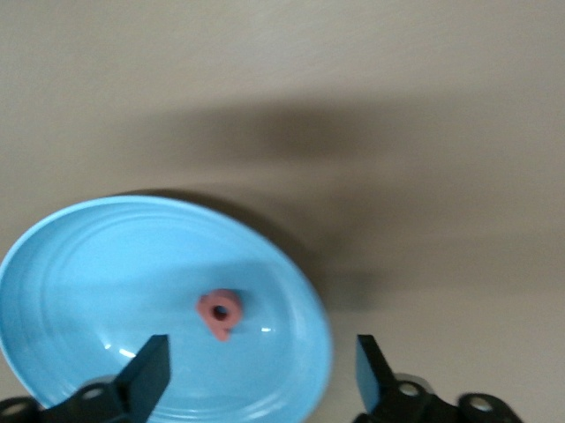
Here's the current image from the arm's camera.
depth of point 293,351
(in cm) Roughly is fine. 21
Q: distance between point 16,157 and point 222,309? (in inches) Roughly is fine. 6
